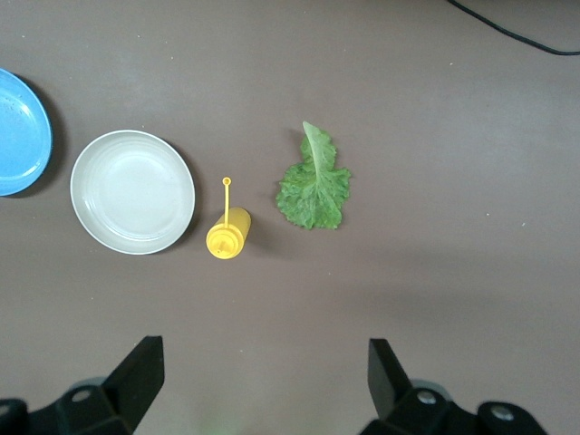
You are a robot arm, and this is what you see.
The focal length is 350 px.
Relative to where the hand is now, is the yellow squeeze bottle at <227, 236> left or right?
Left.
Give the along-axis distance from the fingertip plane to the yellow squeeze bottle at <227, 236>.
277 mm.
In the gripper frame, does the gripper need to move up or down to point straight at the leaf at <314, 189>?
Up.
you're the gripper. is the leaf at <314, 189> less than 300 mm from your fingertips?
No.
